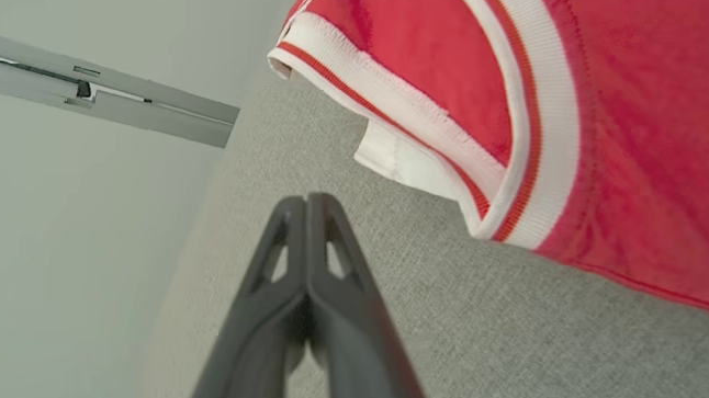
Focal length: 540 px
Need depth of the point at (x=319, y=27) from the camera. Answer: About 0.203 m.
Tell me how far it is between the point at (x=319, y=27) and the point at (x=33, y=52). Answer: About 0.632 m.
How far from the camera would you say the point at (x=437, y=250) is? Answer: About 0.231 m.
depth of the point at (x=138, y=204) Answer: About 0.838 m.
How much farther into the scene does the point at (x=193, y=177) lie than the point at (x=520, y=271)? Answer: About 0.644 m.
Is the point at (x=33, y=52) in front of the point at (x=111, y=365), as seen from the camera? (yes/no) Answer: Yes.
